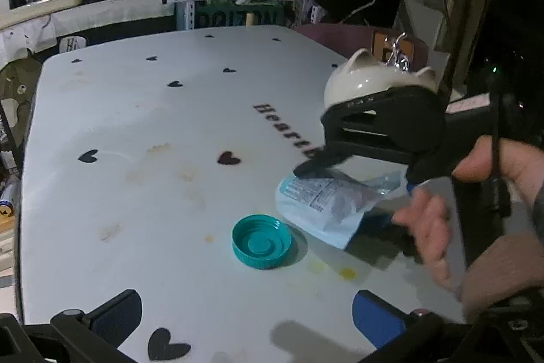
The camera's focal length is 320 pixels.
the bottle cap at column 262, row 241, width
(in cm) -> 4.9 cm
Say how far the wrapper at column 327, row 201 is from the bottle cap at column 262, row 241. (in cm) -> 6.6 cm
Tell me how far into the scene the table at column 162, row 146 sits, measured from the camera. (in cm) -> 37.0 cm
